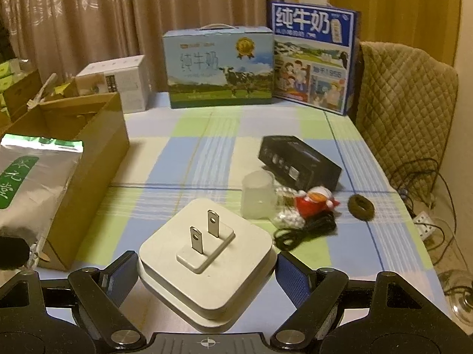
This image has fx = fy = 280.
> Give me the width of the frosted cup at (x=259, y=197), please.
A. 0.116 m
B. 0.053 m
B. 0.053 m
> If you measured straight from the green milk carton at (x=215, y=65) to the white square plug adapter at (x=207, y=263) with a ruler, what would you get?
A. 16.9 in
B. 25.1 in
B. 25.1 in
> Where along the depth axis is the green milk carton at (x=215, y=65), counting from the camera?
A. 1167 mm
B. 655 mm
B. 655 mm
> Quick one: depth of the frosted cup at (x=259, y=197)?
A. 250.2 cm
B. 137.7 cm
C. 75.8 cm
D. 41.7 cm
D. 41.7 cm
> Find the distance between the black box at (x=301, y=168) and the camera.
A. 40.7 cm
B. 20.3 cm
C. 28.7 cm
A. 40.7 cm
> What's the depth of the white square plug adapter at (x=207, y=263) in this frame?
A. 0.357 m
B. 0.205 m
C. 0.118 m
C. 0.118 m
